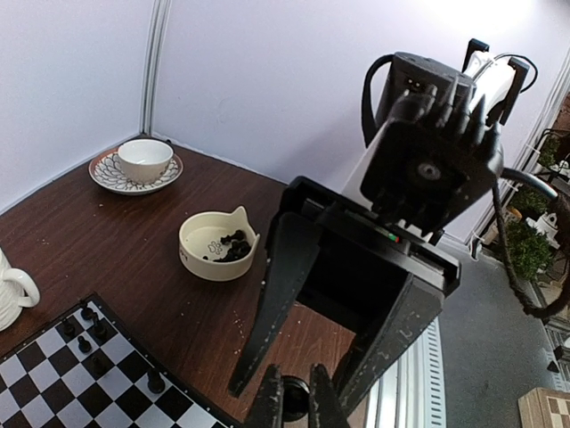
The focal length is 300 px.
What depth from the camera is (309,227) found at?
13.7 cm

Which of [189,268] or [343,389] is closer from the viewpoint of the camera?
[343,389]

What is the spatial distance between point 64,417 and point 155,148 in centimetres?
53.6

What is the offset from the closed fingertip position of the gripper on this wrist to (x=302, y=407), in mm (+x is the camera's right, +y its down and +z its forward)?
(3, 18, 8)

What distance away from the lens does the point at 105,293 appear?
1.176 ft

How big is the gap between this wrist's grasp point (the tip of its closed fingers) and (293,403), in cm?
1.8

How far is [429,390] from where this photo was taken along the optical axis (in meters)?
0.366

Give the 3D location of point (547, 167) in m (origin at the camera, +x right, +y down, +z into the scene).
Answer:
(0.652, -0.142, 0.569)

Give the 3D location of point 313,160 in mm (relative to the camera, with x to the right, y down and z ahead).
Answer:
(54, -157, 754)

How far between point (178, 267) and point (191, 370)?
17.5 cm

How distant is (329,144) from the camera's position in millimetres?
722

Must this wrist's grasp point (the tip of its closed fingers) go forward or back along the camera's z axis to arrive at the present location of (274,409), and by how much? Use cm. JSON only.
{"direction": "back", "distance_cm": 2.6}

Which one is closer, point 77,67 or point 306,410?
point 306,410

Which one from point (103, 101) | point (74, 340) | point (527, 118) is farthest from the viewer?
point (103, 101)

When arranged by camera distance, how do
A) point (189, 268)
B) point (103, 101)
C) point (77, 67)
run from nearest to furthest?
point (189, 268), point (77, 67), point (103, 101)

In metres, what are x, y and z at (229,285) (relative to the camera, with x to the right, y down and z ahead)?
(-0.097, 0.096, 0.444)

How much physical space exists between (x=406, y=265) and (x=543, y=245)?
85.5 centimetres

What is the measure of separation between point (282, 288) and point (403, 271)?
2.22 inches

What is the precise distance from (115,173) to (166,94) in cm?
32.8

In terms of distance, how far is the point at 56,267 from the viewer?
357mm

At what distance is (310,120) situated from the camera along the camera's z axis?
70.4 cm

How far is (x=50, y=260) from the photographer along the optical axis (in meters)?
0.361

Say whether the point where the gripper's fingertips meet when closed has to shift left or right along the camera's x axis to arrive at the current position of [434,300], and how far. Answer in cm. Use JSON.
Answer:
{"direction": "right", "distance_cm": 6.3}

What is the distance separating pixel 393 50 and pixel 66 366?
79.0 centimetres

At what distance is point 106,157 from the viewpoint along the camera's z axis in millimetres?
572

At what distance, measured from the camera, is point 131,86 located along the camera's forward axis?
682 mm

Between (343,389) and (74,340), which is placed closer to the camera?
(343,389)
